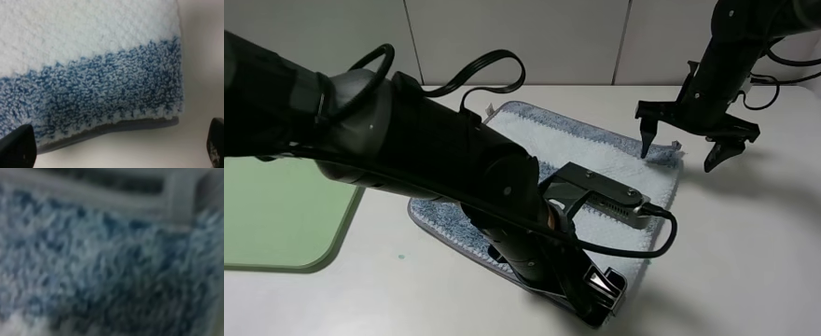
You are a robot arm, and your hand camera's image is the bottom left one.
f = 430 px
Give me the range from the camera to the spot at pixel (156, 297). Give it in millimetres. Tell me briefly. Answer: Around 130 mm.
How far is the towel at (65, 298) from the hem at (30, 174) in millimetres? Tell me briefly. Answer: It comes to 39 mm.
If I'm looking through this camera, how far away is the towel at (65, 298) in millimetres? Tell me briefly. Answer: Looks like 137 mm.
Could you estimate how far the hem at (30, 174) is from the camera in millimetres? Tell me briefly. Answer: Close to 127 mm.
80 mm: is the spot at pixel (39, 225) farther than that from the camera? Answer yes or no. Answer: yes
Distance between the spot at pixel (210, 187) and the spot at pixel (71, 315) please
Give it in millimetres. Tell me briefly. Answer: 59 mm or so.
